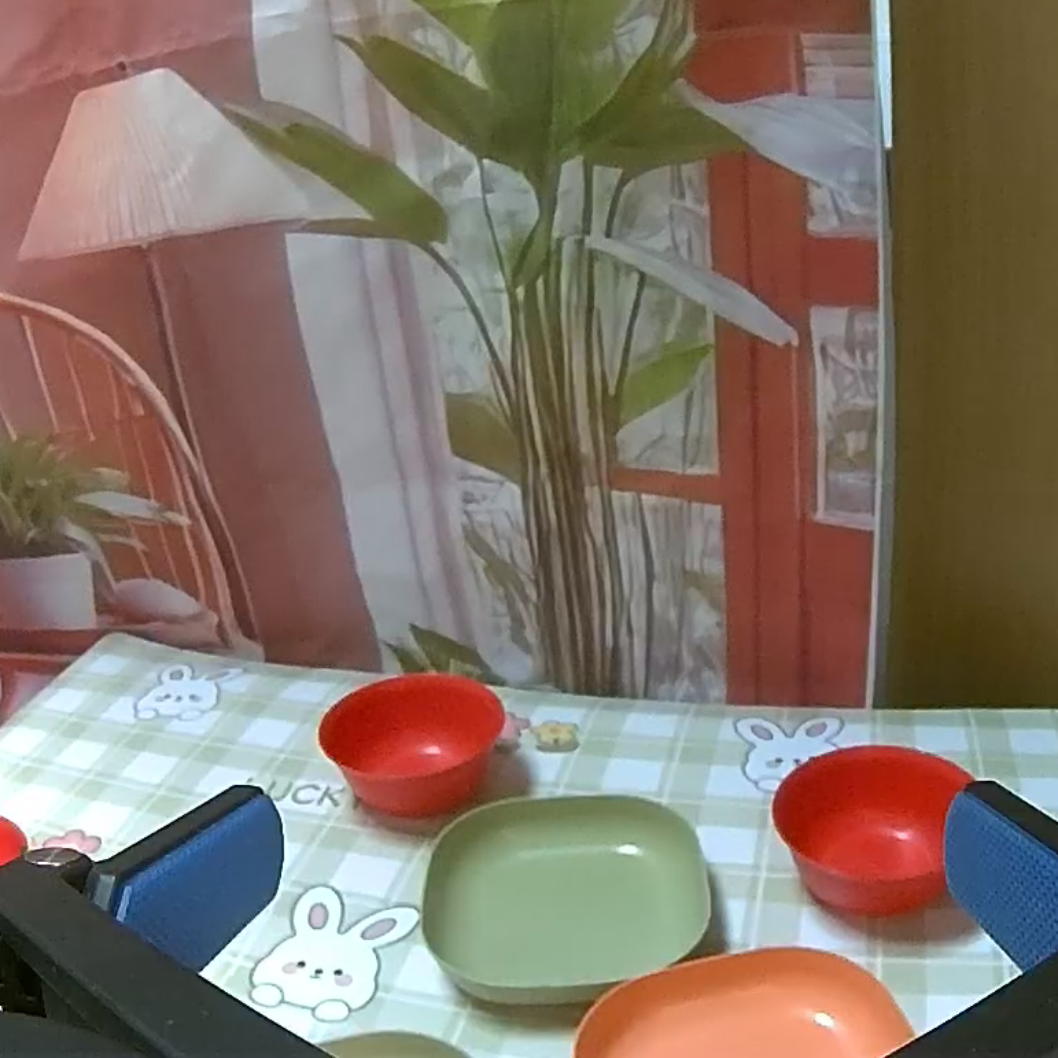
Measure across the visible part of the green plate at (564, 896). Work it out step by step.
Physical span ≈ 15.5 cm
Edge pixels: (421, 904), (710, 893)
Span in pixels = √((710 − 421)² + (904 − 893)²) = 289 px
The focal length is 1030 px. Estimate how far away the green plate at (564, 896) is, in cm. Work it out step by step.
Distance from the camera = focal length × physical span / span in pixels = 1030 × 15.5 / 289 = 55.2 cm
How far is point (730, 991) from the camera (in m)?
0.46
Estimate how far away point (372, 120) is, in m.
0.61
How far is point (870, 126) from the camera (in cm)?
57.8
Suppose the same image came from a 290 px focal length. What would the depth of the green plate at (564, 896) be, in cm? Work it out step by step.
Distance from the camera = focal length × physical span / span in pixels = 290 × 15.5 / 289 = 15.6 cm
